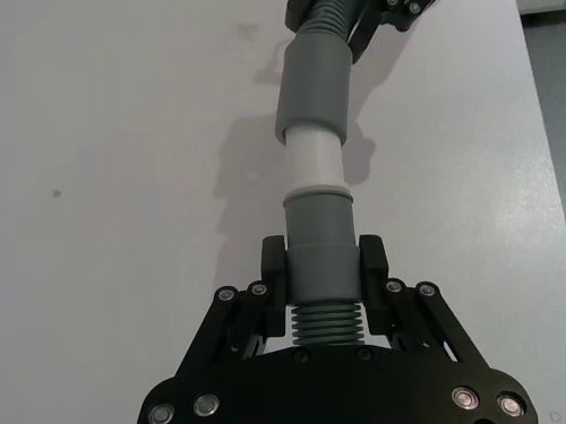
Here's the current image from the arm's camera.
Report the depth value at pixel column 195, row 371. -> 12.3 cm, roughly.
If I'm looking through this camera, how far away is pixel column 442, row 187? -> It's about 28.5 cm away.
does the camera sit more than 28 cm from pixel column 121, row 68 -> yes
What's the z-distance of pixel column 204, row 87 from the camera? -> 33.7 cm, roughly.
